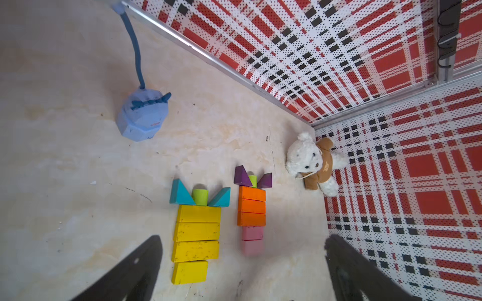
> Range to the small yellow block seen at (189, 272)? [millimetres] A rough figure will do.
304 millimeters.
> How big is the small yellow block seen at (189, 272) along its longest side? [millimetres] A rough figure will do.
63 millimeters.
